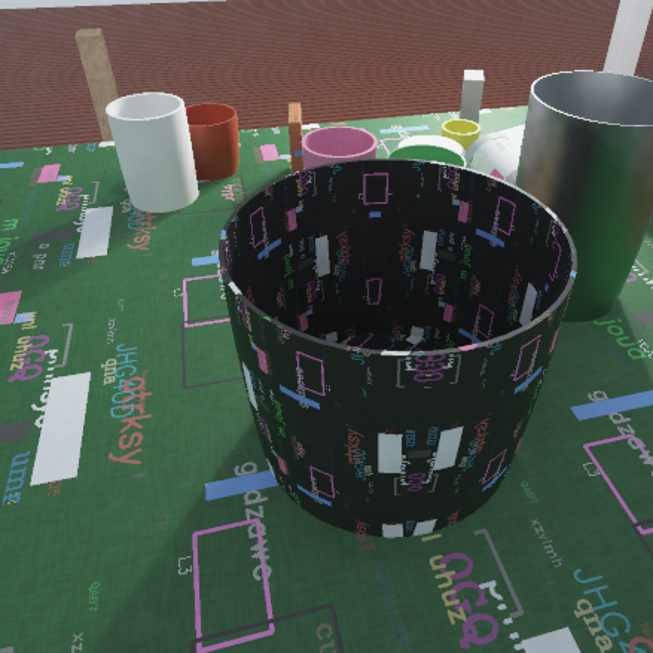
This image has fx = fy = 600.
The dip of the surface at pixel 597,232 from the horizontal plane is 88°.
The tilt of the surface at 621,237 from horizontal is 88°.
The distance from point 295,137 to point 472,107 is 279 millimeters.
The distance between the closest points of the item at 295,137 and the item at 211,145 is 61 millimeters.
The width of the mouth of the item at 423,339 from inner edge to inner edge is 192 millimeters.
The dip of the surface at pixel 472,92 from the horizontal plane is 90°.
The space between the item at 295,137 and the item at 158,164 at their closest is 107 millimeters.
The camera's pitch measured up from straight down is 49°.
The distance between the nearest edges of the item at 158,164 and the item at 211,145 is 7 millimeters.
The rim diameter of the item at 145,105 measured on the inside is 71 millimeters.
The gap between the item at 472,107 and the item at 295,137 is 233 millimeters.
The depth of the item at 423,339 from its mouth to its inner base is 153 millimeters.
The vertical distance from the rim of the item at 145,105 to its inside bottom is 99 millimeters.
